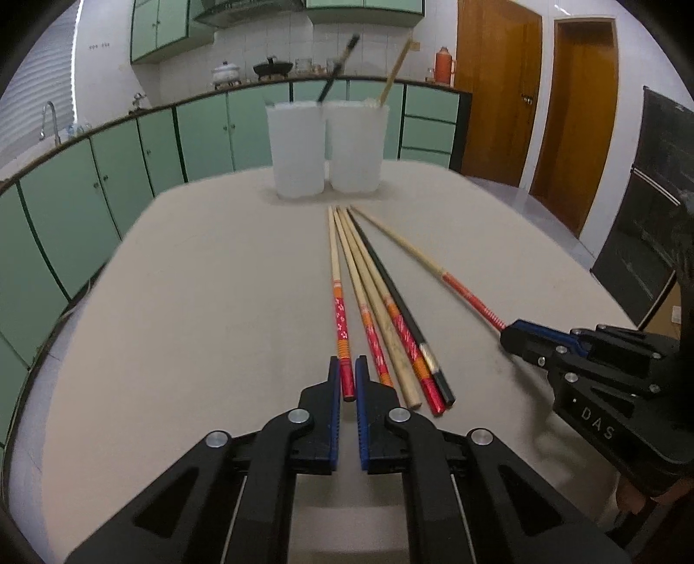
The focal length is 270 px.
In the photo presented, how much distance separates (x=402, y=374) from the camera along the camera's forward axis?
141 millimetres

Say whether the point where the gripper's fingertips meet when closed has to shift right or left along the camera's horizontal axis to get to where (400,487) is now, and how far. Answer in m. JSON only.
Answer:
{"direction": "right", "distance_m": 0.026}

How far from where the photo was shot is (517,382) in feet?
0.455

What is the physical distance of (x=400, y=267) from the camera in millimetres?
221

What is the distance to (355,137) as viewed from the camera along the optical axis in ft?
0.930

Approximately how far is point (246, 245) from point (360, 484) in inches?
8.72

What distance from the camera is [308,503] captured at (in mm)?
93

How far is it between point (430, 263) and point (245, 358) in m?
0.163

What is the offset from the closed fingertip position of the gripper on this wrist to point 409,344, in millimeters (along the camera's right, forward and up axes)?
(39, 28, 5)

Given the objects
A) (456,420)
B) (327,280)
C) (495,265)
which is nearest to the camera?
(456,420)

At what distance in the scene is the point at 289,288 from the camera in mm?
199

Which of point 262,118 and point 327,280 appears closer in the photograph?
point 327,280

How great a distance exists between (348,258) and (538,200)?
270.2cm

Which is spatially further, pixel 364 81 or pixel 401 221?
pixel 364 81

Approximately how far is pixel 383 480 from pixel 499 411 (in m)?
0.078

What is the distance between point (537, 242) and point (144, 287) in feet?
1.470

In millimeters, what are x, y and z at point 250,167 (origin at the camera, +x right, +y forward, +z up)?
(-713, 1709, 940)

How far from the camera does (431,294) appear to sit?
0.197m

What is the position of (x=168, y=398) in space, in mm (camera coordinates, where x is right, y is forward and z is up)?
(-108, 125, -63)

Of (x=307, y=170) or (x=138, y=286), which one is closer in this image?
(x=138, y=286)

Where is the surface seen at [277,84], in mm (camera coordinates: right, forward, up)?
(-449, 1287, 1374)

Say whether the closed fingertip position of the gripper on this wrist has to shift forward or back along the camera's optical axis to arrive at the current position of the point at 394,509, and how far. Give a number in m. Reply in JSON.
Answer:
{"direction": "back", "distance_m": 0.040}

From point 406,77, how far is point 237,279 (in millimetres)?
2322

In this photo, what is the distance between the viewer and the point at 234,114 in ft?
4.640

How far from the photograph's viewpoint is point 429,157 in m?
1.618

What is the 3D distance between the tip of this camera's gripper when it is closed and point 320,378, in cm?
2.3

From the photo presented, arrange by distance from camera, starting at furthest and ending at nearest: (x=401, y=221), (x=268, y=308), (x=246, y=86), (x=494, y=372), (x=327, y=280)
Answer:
(x=246, y=86) → (x=401, y=221) → (x=327, y=280) → (x=268, y=308) → (x=494, y=372)
